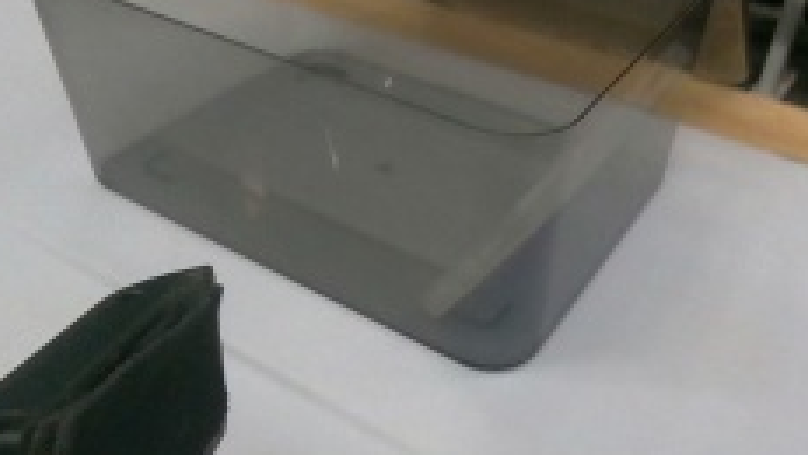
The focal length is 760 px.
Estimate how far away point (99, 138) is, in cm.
31.7
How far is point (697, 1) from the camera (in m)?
0.279
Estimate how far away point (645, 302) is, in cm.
30.1
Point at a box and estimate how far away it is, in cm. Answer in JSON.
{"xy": [372, 61], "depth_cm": 44.0}
